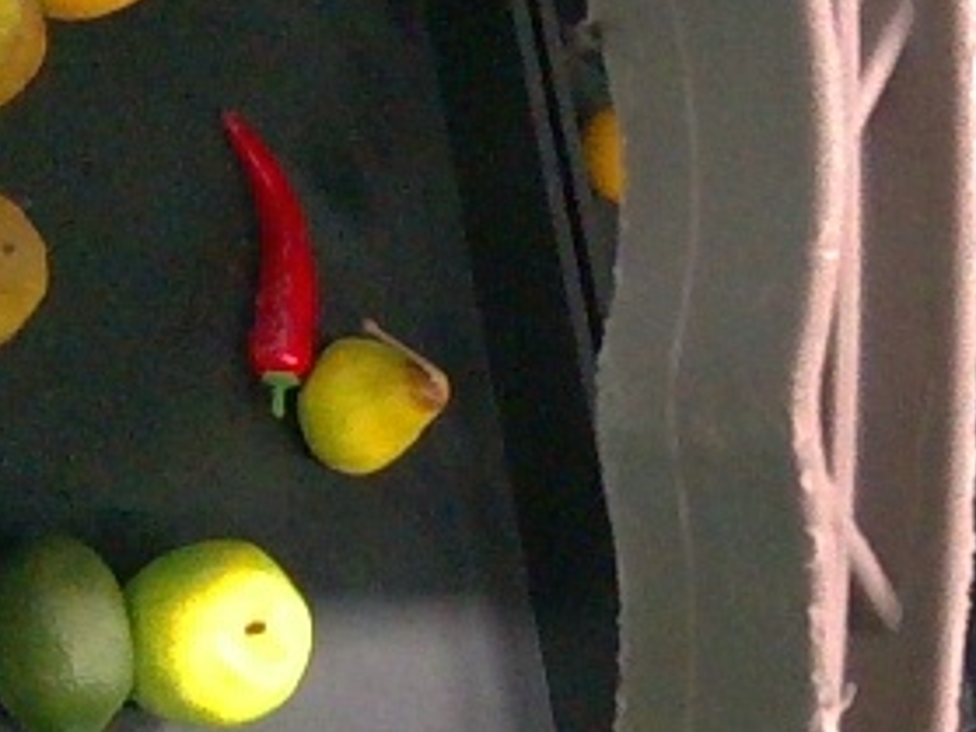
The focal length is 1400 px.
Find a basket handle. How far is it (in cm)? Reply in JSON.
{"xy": [753, 579], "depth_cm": 6.3}
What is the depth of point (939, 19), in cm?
6.8
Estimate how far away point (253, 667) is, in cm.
57.1
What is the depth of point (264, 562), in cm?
59.3
